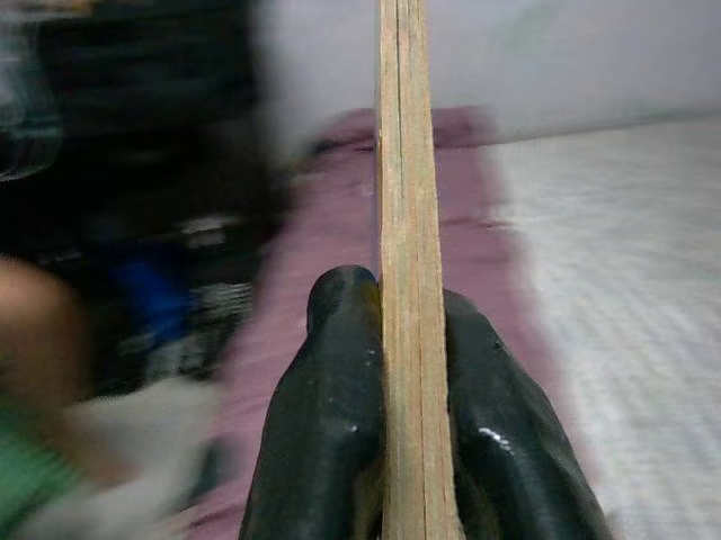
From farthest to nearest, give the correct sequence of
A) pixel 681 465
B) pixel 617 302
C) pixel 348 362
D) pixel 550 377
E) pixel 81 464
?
pixel 81 464, pixel 617 302, pixel 550 377, pixel 681 465, pixel 348 362

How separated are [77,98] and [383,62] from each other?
1.017m

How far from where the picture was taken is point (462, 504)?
6.1 centimetres

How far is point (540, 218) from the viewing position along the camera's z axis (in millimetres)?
1035

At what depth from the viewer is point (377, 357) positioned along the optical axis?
6.6cm

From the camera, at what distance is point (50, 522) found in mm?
877

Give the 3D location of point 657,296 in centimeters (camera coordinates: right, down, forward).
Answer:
(48.9, 4.7, 75.8)

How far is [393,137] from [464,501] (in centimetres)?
6.0

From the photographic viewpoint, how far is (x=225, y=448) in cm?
50.6

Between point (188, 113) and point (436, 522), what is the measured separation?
96.9cm

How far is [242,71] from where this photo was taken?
3.026ft

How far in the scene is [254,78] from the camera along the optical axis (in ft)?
3.141

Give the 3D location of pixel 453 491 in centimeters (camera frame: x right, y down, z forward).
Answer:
(1.2, 3.0, 6.1)

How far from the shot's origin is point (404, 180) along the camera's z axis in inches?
3.15

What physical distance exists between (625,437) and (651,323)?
0.253 m

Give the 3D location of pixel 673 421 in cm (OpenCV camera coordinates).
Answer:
(36.1, 17.9, 53.1)

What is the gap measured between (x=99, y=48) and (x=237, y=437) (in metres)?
0.775

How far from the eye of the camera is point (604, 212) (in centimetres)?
106.2

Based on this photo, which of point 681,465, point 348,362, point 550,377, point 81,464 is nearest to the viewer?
point 348,362

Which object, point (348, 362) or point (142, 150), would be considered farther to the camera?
point (142, 150)

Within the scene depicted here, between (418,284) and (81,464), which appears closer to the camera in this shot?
(418,284)

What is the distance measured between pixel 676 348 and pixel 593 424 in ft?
0.714

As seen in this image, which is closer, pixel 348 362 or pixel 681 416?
pixel 348 362
